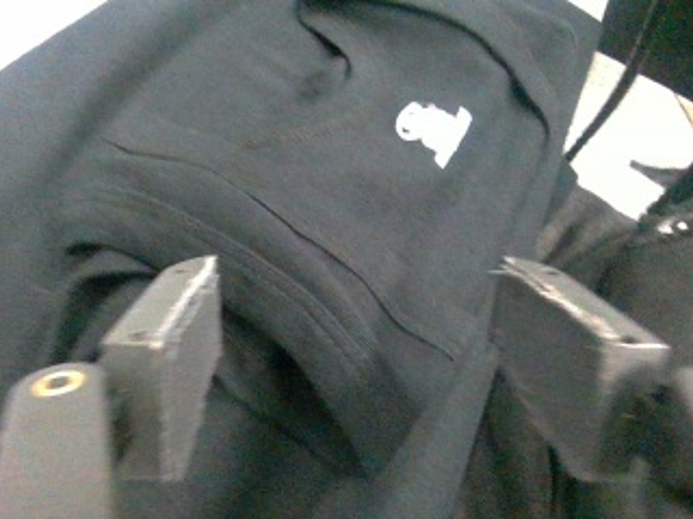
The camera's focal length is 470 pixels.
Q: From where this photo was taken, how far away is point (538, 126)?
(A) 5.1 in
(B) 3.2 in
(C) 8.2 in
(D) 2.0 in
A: (C)
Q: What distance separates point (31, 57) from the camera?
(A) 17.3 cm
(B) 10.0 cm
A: (A)
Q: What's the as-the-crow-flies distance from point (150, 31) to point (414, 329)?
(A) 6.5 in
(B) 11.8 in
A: (A)
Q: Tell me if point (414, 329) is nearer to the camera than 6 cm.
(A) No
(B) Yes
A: (A)
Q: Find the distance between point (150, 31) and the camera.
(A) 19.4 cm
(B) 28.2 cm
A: (A)
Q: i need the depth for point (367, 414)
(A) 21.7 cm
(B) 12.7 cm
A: (B)
